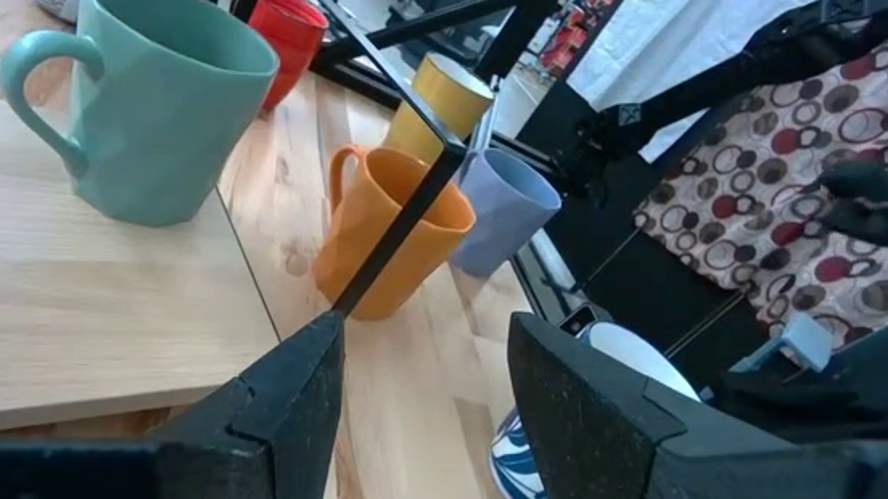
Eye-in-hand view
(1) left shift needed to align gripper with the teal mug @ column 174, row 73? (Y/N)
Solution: Y
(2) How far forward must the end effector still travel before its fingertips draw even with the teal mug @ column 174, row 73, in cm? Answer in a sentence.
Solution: Along the gripper's pointing direction, the teal mug @ column 174, row 73 lies ahead of the fingertips by 14.0 cm.
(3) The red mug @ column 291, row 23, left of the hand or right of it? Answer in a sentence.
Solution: To reach the red mug @ column 291, row 23, the hand has to go left.
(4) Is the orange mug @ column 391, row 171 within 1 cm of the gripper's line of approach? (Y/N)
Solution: N
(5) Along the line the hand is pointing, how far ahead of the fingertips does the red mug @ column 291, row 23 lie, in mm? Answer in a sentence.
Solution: Moving straight along its axis, the tool tip reaches the level of the red mug @ column 291, row 23 after 427 mm.
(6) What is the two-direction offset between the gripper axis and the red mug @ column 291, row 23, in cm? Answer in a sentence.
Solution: In the gripper's frame, pointing the fingers straight at the red mug @ column 291, row 23 calls for a shift of 10.0 cm left and 8.5 cm up.
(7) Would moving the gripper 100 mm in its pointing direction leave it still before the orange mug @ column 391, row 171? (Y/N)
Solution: Y
